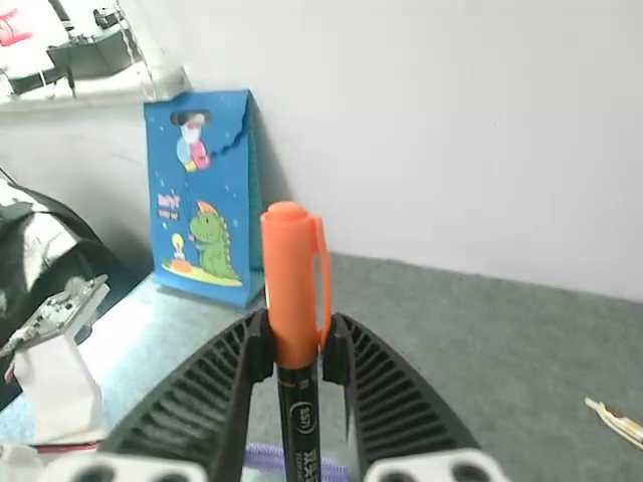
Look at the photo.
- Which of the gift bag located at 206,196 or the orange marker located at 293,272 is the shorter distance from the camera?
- the orange marker
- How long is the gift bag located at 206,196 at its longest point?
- 27.5 centimeters
